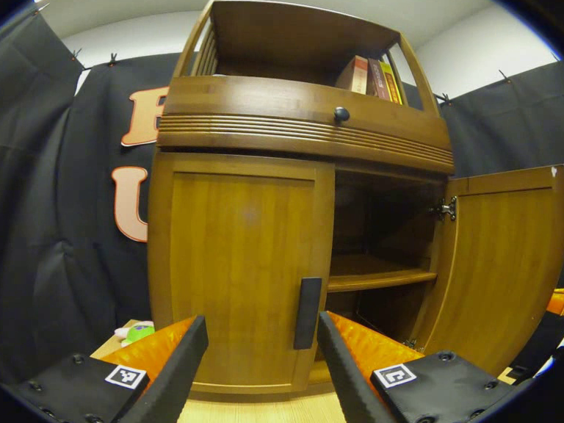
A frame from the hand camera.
Q: Say the depth of pixel (428, 201).
A: Approx. 464 millimetres.
Q: how far away is pixel (186, 111) from pixel (346, 166)
A: Approx. 273 millimetres.
Q: i need the depth for pixel (431, 137)
A: Approx. 386 millimetres.
Q: Distance of pixel (186, 111) from the lens?
A: Approx. 312 millimetres.
Q: Looking at this photo, what's the depth of pixel (350, 316)?
A: Approx. 757 millimetres.
